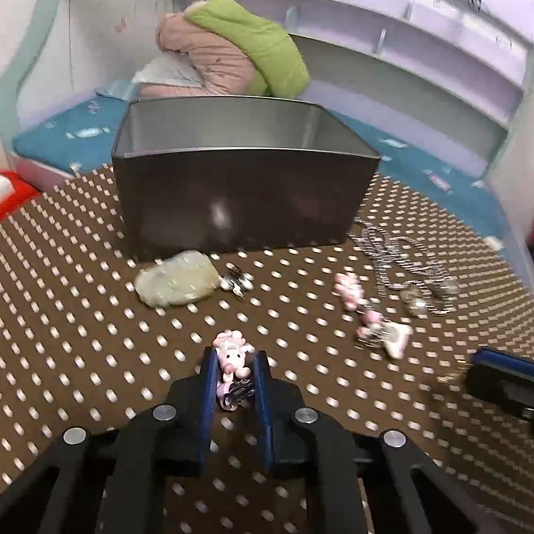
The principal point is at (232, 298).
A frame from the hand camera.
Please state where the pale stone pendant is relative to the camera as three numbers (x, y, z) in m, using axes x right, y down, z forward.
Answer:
(-0.029, -0.004, 0.148)
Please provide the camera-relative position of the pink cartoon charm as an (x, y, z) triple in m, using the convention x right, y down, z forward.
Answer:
(-0.001, 0.032, 0.127)
